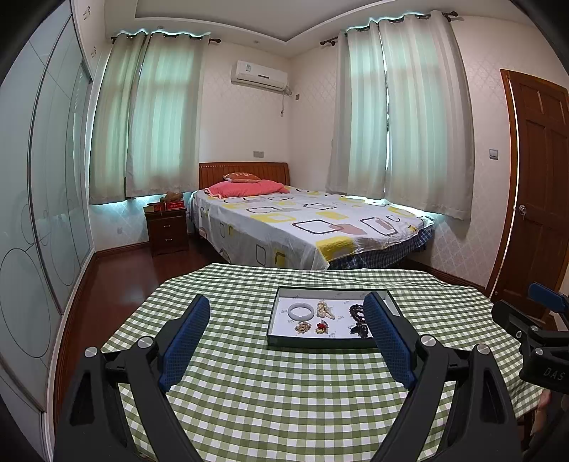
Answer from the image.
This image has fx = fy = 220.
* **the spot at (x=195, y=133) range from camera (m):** 2.20
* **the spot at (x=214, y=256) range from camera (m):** 2.15
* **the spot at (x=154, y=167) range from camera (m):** 2.06
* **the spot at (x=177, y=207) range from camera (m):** 2.10
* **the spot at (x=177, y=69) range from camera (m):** 1.80
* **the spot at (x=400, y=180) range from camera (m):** 1.81
